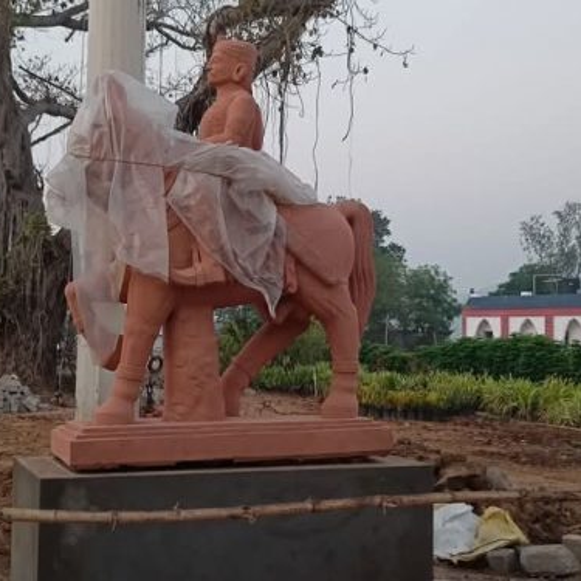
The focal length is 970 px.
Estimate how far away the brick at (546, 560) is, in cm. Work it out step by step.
Edge pixels: (519, 562), (580, 562)
Real size ≈ 30.4 cm
Size in the image = 580 − 519 = 61 px
Distance = focal length × real size / size in the image = 970 × 30.4 / 61 = 483.4 cm
